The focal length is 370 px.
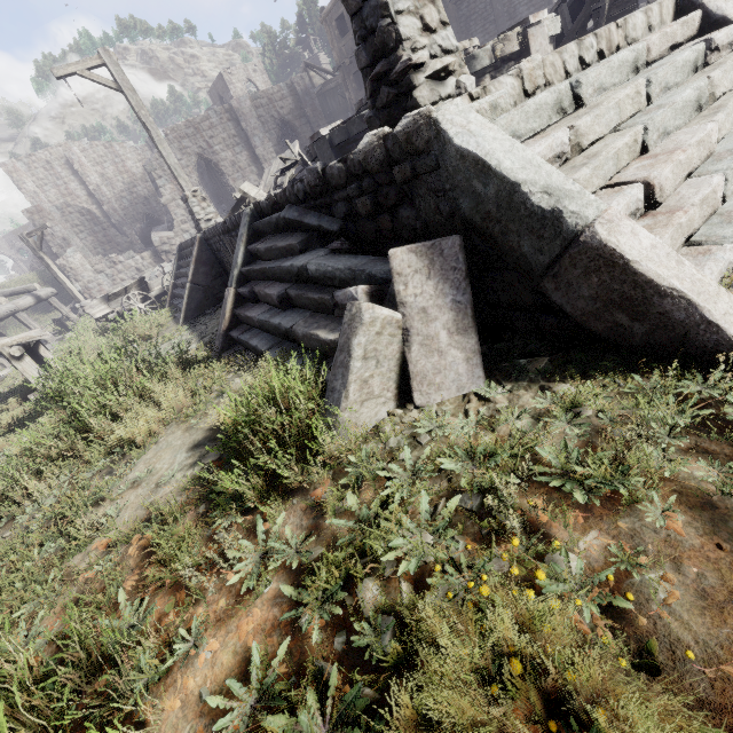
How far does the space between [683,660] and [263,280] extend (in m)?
4.93

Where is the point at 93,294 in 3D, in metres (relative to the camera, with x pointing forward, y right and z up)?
(22.34, -16.65, 4.36)

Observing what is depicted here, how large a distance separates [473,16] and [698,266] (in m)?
27.5

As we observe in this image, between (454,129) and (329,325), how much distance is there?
1684mm

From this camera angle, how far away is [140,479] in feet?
10.9

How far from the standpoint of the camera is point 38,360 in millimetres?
10594

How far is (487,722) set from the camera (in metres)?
1.10

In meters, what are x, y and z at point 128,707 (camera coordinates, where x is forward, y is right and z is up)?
(1.48, -0.96, -1.38)

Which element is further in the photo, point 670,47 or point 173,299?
point 173,299

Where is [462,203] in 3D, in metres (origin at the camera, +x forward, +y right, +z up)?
(2.50, 0.65, 1.11)

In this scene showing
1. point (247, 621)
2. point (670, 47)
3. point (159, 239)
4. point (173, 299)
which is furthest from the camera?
point (159, 239)

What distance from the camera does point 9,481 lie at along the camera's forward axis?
3.82 metres

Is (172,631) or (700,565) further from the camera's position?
(172,631)

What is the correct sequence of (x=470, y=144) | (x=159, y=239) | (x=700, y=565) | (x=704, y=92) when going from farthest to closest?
(x=159, y=239) > (x=704, y=92) > (x=470, y=144) > (x=700, y=565)

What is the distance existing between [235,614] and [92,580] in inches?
55.3

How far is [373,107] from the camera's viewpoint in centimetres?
343

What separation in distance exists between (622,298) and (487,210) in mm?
964

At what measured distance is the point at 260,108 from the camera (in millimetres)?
25484

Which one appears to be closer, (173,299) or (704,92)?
(704,92)

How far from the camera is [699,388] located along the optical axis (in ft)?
5.91

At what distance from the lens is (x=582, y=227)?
203cm

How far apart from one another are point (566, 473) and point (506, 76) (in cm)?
276

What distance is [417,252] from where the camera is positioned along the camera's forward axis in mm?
2539
